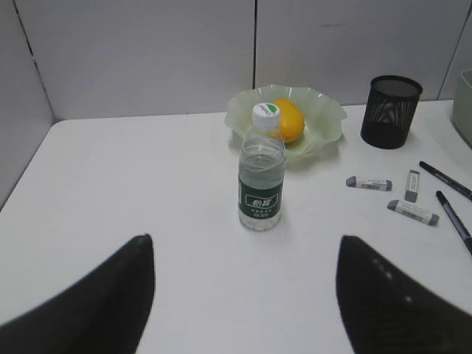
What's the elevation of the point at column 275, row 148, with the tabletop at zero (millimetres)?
Its height is 124 millimeters.
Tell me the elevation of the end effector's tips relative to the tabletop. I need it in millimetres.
The drop is 273 millimeters.
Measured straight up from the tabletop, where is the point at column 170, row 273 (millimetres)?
It's 0 millimeters up.
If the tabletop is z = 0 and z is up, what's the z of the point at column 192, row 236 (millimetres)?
Its height is 0 millimeters.
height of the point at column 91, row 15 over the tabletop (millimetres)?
It's 197 millimeters up.
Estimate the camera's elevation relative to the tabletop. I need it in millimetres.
It's 374 millimeters up.
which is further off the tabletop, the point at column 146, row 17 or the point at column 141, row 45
The point at column 146, row 17 is higher.
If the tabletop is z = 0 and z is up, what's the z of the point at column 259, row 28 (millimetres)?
Its height is 166 millimeters.
